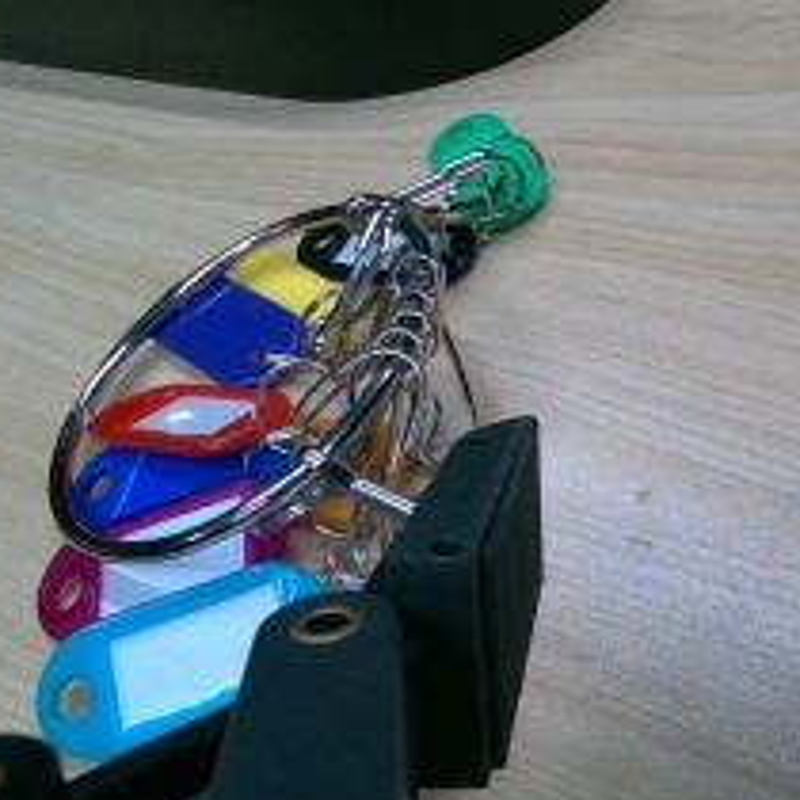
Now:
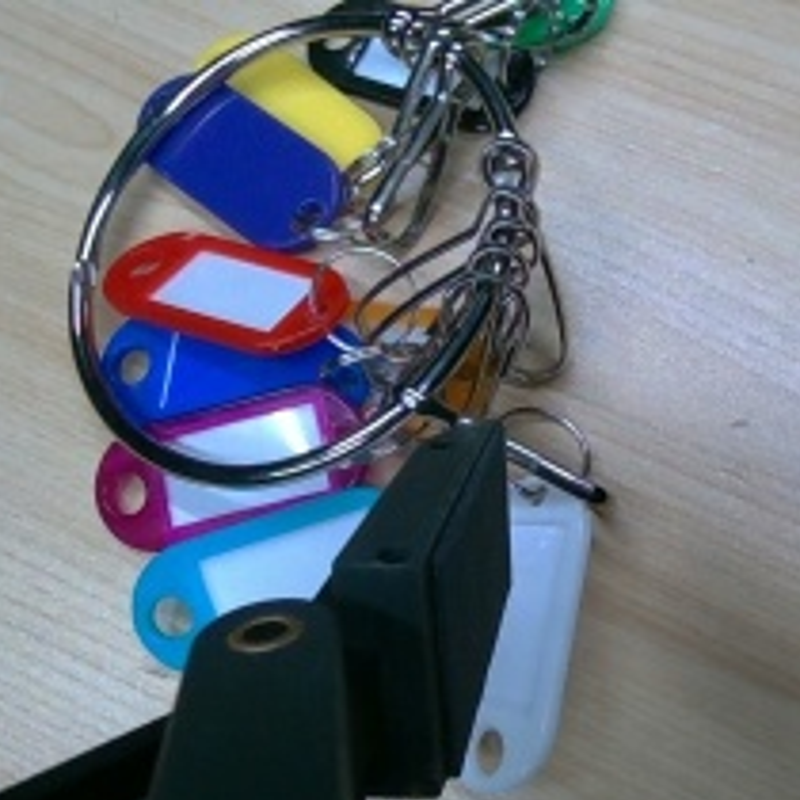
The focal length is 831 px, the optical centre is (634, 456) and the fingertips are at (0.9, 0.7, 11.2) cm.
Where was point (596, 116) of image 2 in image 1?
[527, 270]
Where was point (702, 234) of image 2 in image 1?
[615, 345]
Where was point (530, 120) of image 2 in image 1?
[471, 278]
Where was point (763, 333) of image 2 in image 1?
[671, 417]
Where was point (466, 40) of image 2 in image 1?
[404, 207]
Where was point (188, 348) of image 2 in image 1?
[147, 466]
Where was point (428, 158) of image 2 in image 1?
[375, 309]
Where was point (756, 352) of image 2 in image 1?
[664, 433]
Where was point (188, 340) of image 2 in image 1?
[148, 459]
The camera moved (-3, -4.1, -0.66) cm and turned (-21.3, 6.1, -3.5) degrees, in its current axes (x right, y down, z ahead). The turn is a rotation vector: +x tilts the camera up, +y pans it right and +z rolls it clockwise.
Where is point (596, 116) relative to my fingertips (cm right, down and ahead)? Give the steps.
Match in image 1: (527, 270)
Lens distortion: small
With the camera's turn undone = (527, 270) rotated by (21.3, -6.1, 3.5) degrees = (431, -123)
Parallax in y = -123 − 116 = -239 px
Pixels from centre = -123 − 456 = -579 px
Depth = (focal length × move down − pixels from centre × move ahead) ÷ parallax = (831 × (-4.1) − (-579) × (-0.66)) ÷ (-239) = (-3407.1 − 382.14) ÷ (-239) = -3789.24 ÷ (-239) = 15.9 cm
Right of the camera = (x − centre x) × depth ÷ focal length = (596 − 634) × 15.9 ÷ 831 = -0.7 cm
Down from the camera = (y − centre y) × depth ÷ focal length = (116 − 456) × 15.9 ÷ 831 = -6.5 cm
From the fingertips = (right, down, depth) − fingertips = (-0.7, -6.5, 15.9) − (0.9, 0.7, 11.2) = (-1.6, -7.2, 4.7) cm
Between the fingers? no
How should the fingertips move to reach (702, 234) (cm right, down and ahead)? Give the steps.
Match in image 1: (615, 345)
Lens distortion: small
With the camera's turn undone = (615, 345) rotated by (21.3, -6.1, 3.5) degrees = (535, -10)
Parallax in y = -10 − 234 = -244 px
Pixels from centre = -10 − 456 = -466 px
Depth = (focal length × move down − pixels from centre × move ahead) ÷ parallax = (831 × (-4.1) − (-466) × (-0.66)) ÷ (-244) = (-3407.1 − 307.56) ÷ (-244) = -3714.66 ÷ (-244) = 15.2 cm
Right of the camera = (x − centre x) × depth ÷ focal length = (702 − 634) × 15.2 ÷ 831 = 1.2 cm
Down from the camera = (y − centre y) × depth ÷ focal length = (234 − 456) × 15.2 ÷ 831 = -4.1 cm
From the fingertips = (right, down, depth) − fingertips = (1.2, -4.1, 15.2) − (0.9, 0.7, 11.2) = (0.3, -4.8, 4.0) cm
Between the fingers? no
